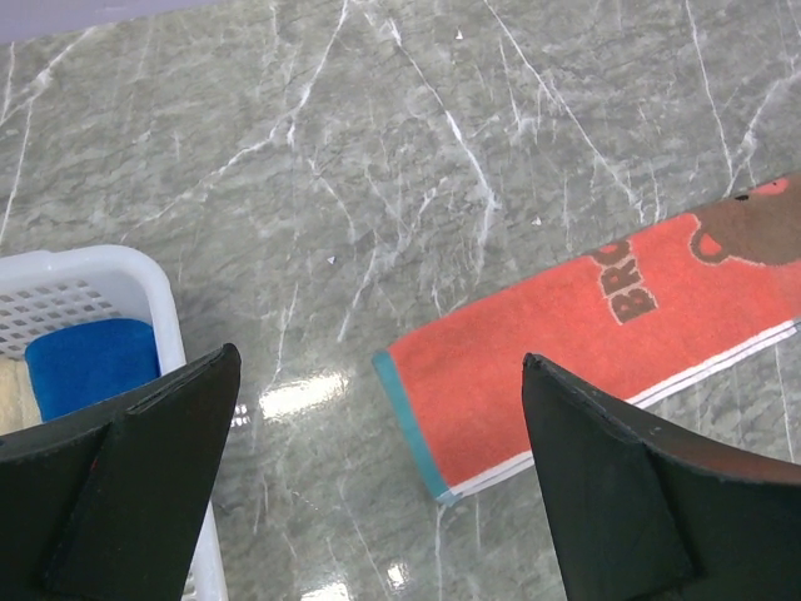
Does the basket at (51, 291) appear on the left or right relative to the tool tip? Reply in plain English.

To bring the tool in line with the basket at (51, 291), nudge it left.

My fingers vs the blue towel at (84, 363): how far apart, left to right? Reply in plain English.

The left/right gap between the gripper fingers and the blue towel at (84, 363) measures 18.9 cm left.

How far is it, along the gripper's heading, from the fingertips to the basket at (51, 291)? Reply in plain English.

Looking down the gripper's axis, the fingertips are behind the basket at (51, 291) by 10.3 cm.

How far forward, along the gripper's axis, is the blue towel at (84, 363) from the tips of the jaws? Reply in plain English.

The approach depth from the fingertips to the blue towel at (84, 363) is about 7.8 cm.

